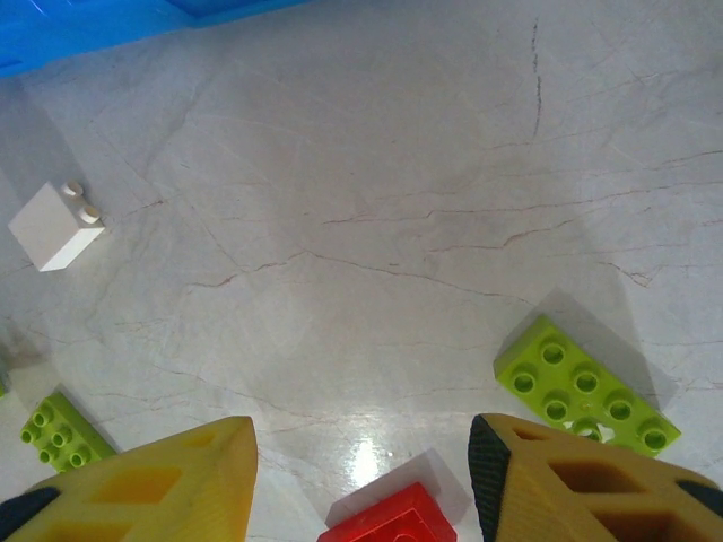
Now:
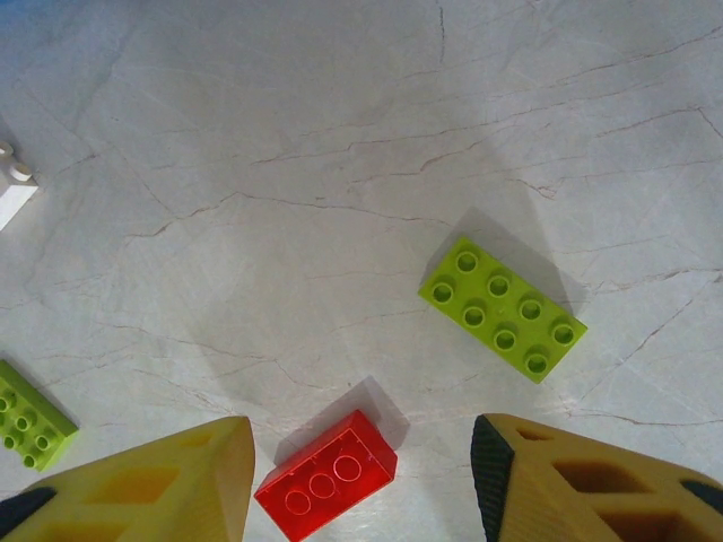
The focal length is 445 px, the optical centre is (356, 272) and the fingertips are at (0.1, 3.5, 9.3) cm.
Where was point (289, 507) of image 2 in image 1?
out of view
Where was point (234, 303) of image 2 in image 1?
[295, 361]
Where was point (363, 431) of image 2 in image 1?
[425, 509]
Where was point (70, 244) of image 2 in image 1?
[132, 287]
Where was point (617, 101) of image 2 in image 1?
out of view
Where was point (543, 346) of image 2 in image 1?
[630, 446]
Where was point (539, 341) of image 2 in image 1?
[625, 441]
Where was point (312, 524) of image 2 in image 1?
out of view
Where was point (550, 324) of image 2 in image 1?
[640, 425]
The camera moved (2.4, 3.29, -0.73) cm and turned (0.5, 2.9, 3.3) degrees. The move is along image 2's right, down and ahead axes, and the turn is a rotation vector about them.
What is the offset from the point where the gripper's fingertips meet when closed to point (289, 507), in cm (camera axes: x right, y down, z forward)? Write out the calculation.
Match in image 1: out of view, so can't triangulate
Estimated depth ≈ 21.3 cm
Right of the camera ≈ -3.2 cm
Down from the camera ≈ 11.4 cm
Offset = (right, down, depth) − fingertips = (-3.2, 11.4, 21.3) − (0.1, 3.5, 9.3) = (-3.3, 7.9, 12.0) cm
If I closed now, would that point be between the fingertips? no
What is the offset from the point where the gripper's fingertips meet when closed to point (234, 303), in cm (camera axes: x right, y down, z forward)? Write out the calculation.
Match in image 1: (295, 361)
Lens distortion: small
Without the rotation = (295, 361) rotated by (-0.5, -2.9, -3.3) degrees = (277, 370)
Disparity in y = 370 − 303 = 67 px
Pixels from centre = 370 − 272 = 98 px
Depth = (focal length × move down − pixels from centre × move ahead) ÷ disparity = (445 × 3.29 − 98 × (-0.73)) ÷ 67 = (1464.05 − (-71.54)) ÷ 67 = 1535.59 ÷ 67 = 22.9 cm
Right of the camera = (x − centre x) × depth ÷ focal length = (234 − 356) × 22.9 ÷ 445 = -6.3 cm
Down from the camera = (y − centre y) × depth ÷ focal length = (303 − 272) × 22.9 ÷ 445 = 1.6 cm
Offset = (right, down, depth) − fingertips = (-6.3, 1.6, 22.9) − (0.1, 3.5, 9.3) = (-6.4, -1.9, 13.6) cm
If I closed now, would that point be between the fingertips? no
